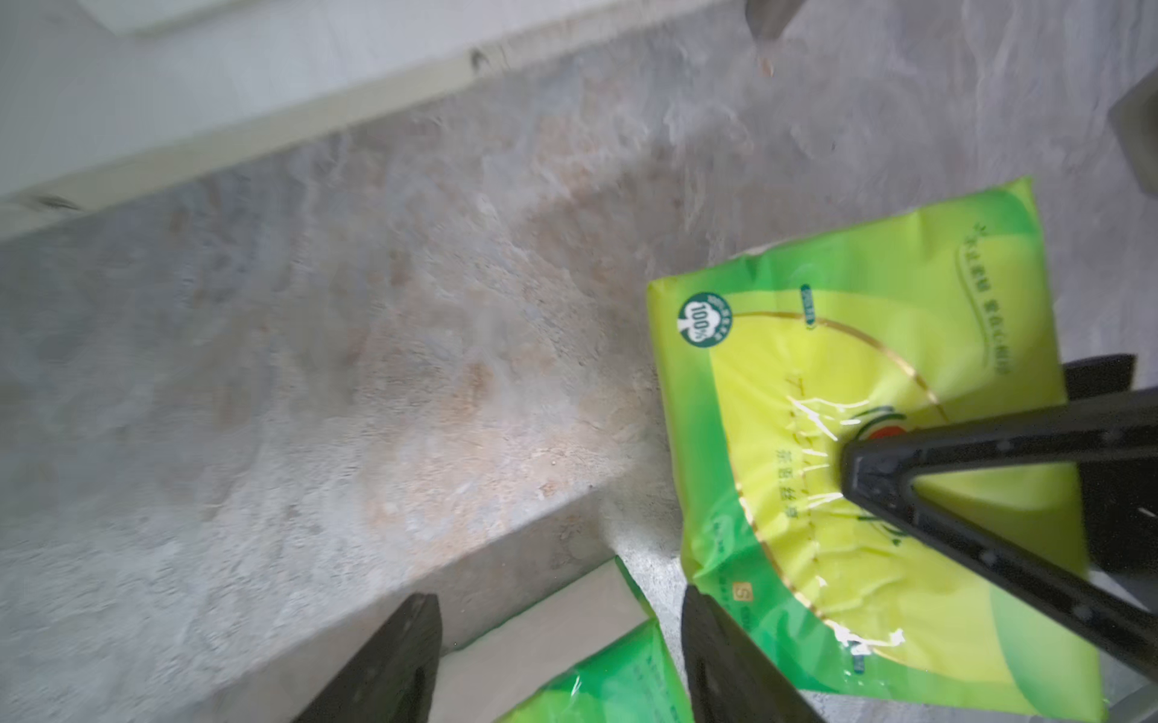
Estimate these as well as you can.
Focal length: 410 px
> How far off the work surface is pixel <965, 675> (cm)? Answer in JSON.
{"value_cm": 8}
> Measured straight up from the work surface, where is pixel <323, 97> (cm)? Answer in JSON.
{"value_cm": 6}
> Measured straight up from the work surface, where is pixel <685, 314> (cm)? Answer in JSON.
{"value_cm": 6}
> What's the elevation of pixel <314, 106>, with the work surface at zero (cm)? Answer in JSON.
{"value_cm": 6}
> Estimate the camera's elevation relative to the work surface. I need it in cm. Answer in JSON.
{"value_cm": 20}
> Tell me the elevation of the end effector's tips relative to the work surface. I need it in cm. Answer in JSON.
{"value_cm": 10}
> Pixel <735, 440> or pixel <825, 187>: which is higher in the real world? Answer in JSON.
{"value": "pixel <735, 440>"}
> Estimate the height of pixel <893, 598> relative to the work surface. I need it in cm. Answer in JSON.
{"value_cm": 8}
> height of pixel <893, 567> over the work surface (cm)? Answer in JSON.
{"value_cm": 8}
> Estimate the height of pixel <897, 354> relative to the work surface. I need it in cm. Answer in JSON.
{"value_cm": 8}
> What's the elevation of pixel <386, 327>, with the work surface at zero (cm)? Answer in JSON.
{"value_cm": 0}
